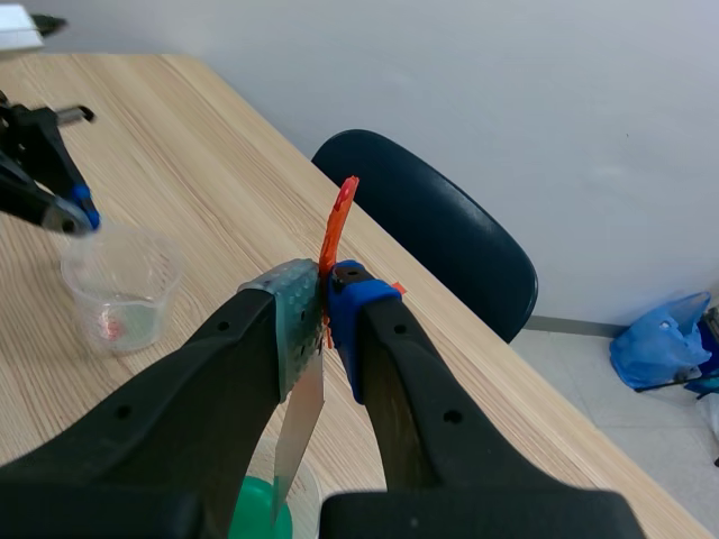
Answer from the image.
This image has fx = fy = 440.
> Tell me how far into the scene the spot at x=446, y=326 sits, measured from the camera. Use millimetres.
Depth: 578 mm.
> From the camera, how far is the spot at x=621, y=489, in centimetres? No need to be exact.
Somewhere near 49 cm.
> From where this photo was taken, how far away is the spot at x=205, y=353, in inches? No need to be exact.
Maybe 3 in.
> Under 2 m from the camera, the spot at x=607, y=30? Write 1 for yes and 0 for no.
1
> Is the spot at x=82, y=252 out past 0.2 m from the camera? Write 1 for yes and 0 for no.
1
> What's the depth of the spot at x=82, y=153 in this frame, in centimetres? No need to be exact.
57 cm or so.
